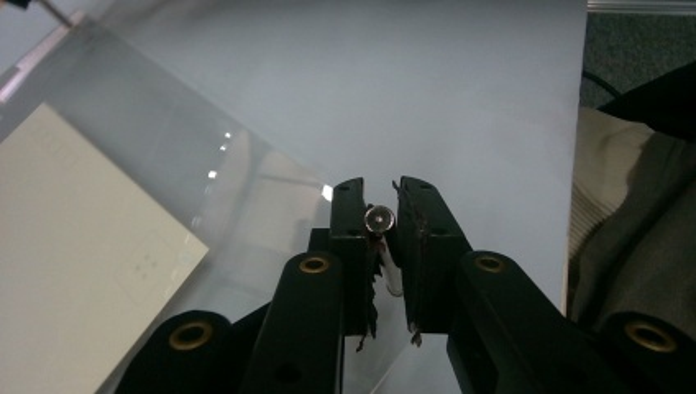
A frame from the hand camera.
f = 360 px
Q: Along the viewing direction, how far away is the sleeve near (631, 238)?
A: 194 millimeters.
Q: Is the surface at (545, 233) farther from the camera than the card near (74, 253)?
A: No.
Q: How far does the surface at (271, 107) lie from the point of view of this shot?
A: 210 millimeters.
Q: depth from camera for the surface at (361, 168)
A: 179 millimeters.
